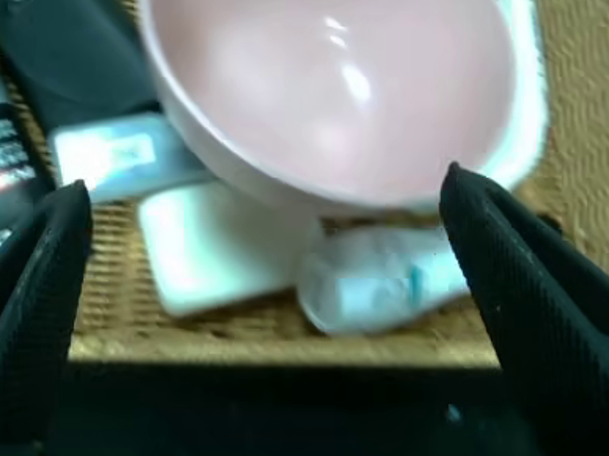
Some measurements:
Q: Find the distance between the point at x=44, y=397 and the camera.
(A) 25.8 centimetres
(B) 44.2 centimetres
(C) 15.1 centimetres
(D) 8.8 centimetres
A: D
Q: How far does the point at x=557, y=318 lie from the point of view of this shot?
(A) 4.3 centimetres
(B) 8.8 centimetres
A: B
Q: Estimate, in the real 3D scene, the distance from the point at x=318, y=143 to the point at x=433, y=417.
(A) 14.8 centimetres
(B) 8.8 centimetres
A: A
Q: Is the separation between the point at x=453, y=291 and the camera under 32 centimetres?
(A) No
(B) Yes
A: B
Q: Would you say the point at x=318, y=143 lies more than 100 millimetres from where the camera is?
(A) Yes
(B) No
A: A
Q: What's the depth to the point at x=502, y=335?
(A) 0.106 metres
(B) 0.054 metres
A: A
